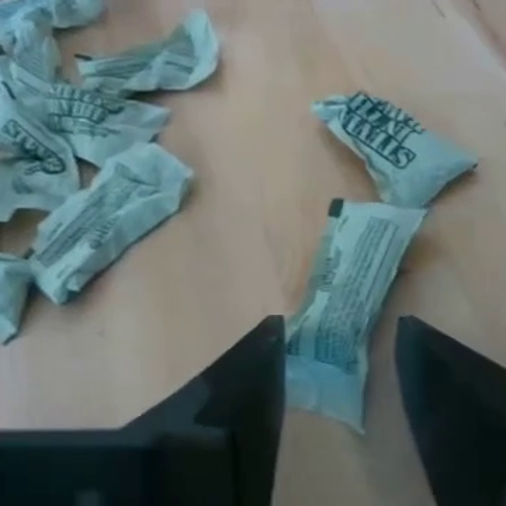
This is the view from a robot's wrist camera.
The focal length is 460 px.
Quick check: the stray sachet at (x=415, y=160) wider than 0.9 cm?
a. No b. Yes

b.

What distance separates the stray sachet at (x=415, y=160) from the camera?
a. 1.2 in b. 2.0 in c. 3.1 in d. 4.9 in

d.

